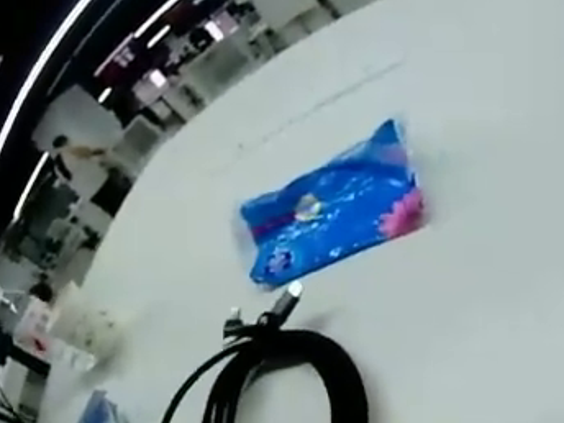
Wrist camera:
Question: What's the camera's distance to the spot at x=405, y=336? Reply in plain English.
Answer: Maybe 14.6 cm.

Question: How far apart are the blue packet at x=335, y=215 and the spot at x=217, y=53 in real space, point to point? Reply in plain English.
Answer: That's roughly 254.1 cm.

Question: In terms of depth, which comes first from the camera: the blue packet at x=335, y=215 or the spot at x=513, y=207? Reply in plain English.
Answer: The spot at x=513, y=207, it seems.

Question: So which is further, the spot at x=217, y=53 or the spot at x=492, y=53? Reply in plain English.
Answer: That's the spot at x=217, y=53.

